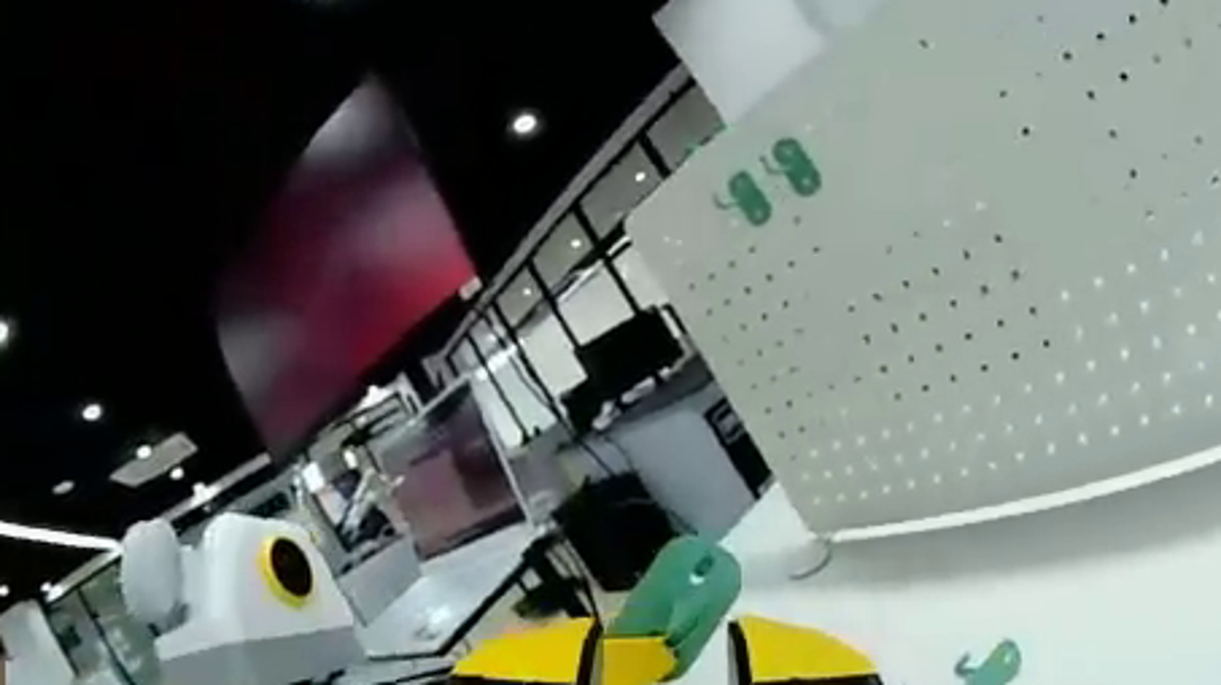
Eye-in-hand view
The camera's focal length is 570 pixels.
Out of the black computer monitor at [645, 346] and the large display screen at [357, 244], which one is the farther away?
black computer monitor
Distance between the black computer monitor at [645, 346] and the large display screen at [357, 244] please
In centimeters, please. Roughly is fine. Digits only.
254
